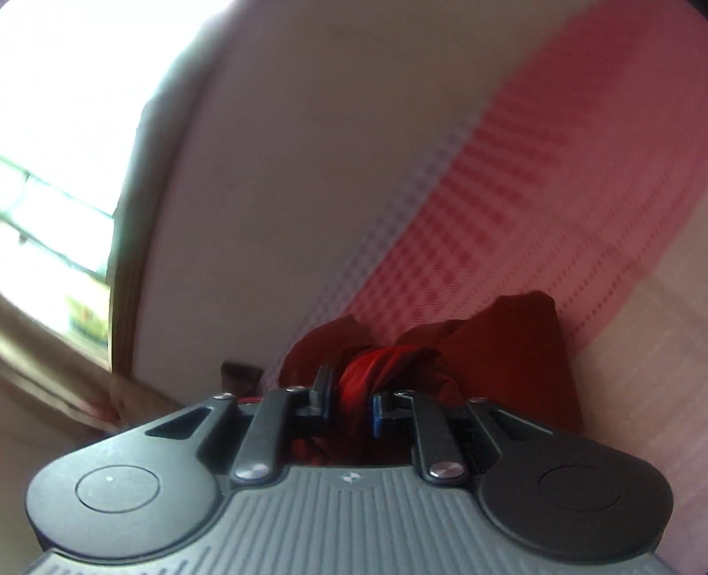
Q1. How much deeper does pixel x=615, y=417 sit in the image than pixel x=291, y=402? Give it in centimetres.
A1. 4.1cm.

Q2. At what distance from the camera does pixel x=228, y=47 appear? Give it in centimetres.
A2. 28.1cm.

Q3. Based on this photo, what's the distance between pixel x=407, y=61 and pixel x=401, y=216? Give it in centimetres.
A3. 21.3cm.

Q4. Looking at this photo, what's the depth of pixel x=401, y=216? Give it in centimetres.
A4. 44.3cm.

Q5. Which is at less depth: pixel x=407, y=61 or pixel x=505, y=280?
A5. Pixel x=505, y=280.

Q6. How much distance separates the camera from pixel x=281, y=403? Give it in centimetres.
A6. 8.3cm.

